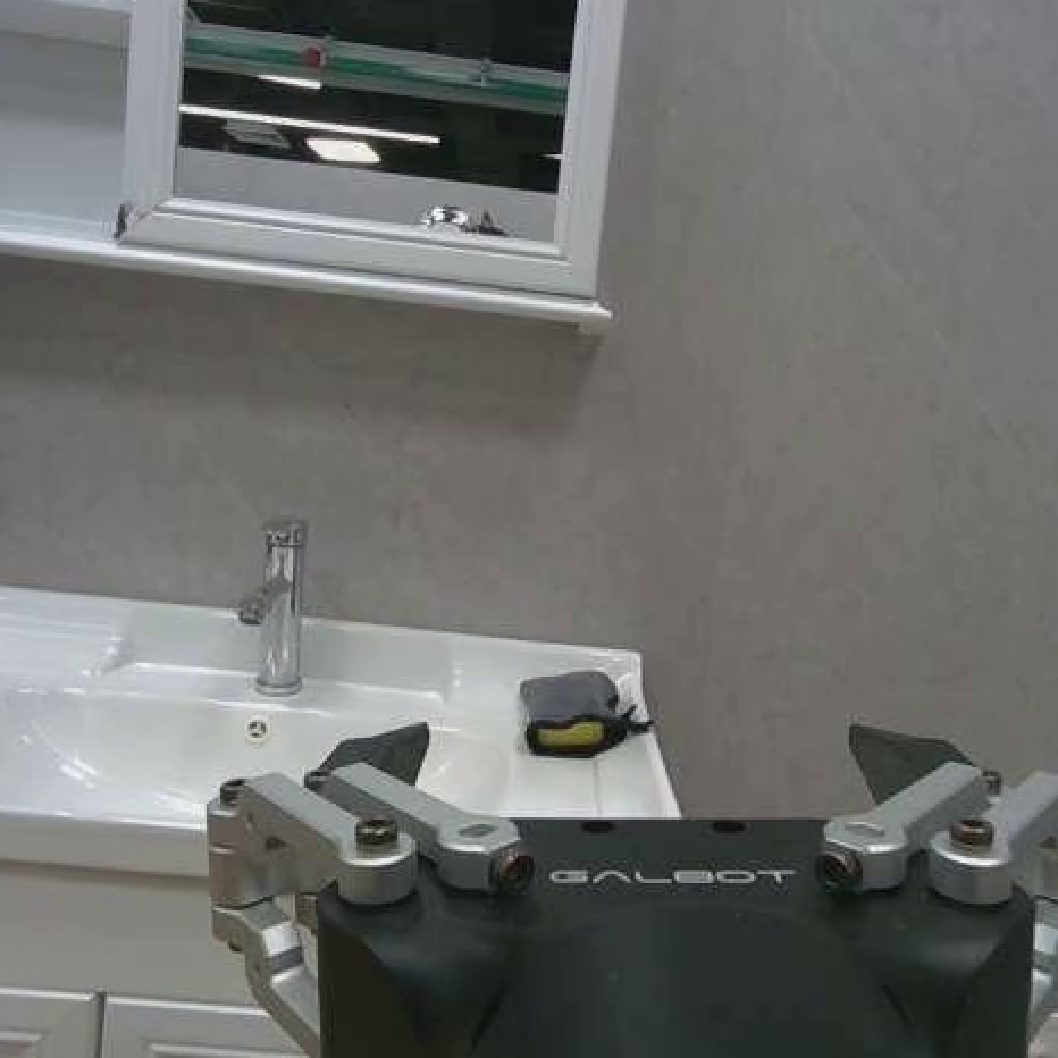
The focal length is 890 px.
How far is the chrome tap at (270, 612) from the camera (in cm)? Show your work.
Actual span ~ 19.4 cm
Edge pixels: (268, 695), (274, 521)
Apparent span = sqrt((274 - 268)**2 + (695 - 521)**2) = 174 px
Distance from the camera = focal length * actual span / apparent span = 890 * 19.4 / 174 = 99.2 cm
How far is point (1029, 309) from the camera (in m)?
1.027
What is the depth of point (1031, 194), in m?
1.011
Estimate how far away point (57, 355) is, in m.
0.981
